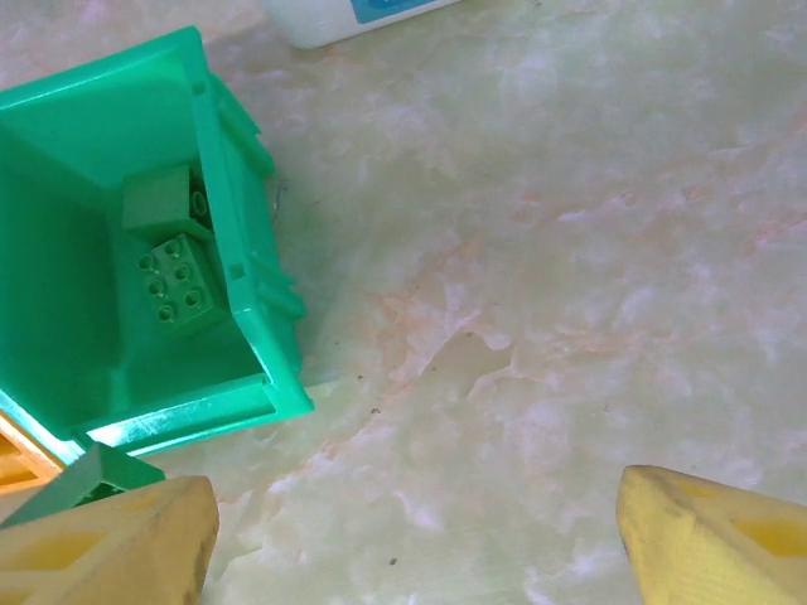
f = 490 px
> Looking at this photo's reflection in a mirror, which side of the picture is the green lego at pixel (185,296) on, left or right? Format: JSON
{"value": "right"}
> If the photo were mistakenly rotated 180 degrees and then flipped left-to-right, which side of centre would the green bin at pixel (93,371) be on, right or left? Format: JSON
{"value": "left"}
